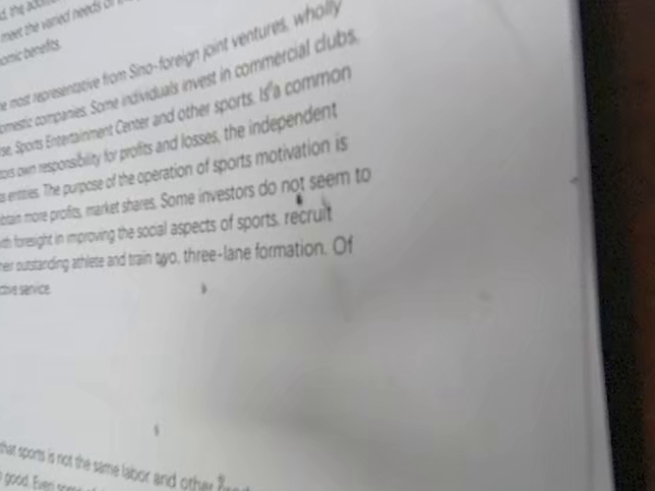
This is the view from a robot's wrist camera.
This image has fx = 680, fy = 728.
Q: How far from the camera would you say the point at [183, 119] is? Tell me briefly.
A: Looks like 14.4 cm.
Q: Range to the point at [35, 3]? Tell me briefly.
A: About 17.3 cm from the camera.
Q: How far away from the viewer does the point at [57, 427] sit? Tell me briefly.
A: 16.1 cm.
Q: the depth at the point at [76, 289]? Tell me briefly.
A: 15.9 cm, roughly.
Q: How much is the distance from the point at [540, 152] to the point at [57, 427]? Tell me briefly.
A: Around 12.3 cm, point to point.
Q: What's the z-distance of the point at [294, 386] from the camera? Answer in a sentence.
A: I'd estimate 12.7 cm.
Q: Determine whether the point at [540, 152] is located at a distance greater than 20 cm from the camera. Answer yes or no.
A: No.
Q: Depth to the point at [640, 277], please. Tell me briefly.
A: Around 10.2 cm.
